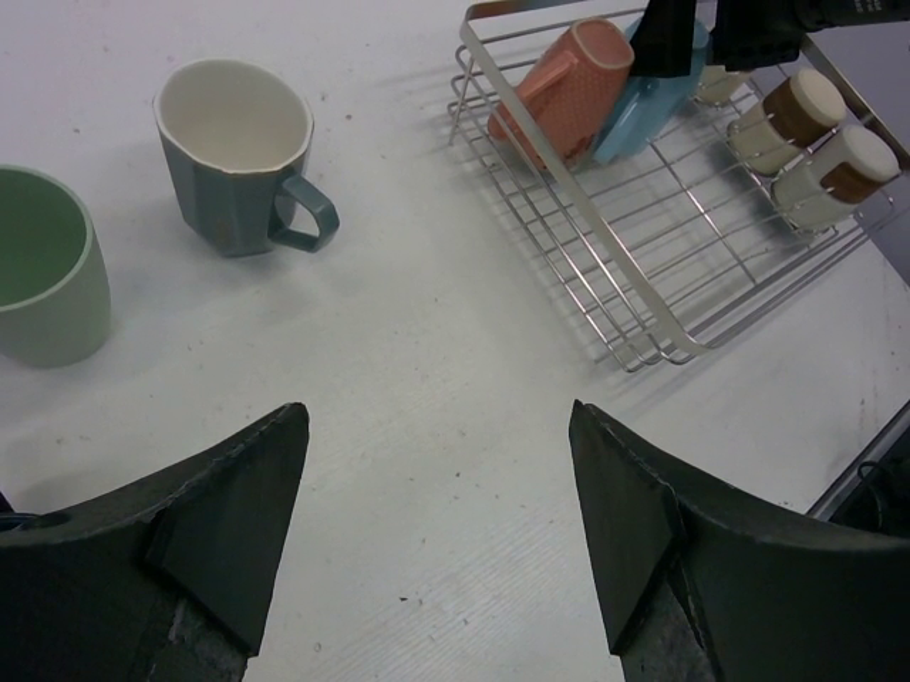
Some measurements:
If columns are counted from the image's left edge, is the grey-blue mug @ (235, 128)'s column number minus the green cup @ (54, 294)'s positive or negative?
Positive.
If the photo were rotated 180 degrees, which side of the green cup would the light blue mug @ (649, 103) be on, right or left?
Left.
To find the light blue mug @ (649, 103) in the image after spotting the grey-blue mug @ (235, 128), should I look right or left?
Right.
Looking from the bottom of the picture upward, is the grey-blue mug @ (235, 128) seen earlier than the green cup?
No.
Suppose a laser rangefinder on the camera measures both. Which reflection returns later, the green cup or the light blue mug @ (649, 103)?
The light blue mug.
Measuring distance in pixels from the image's bottom edge, which of the light blue mug @ (649, 103) or the green cup is farther?
The light blue mug.
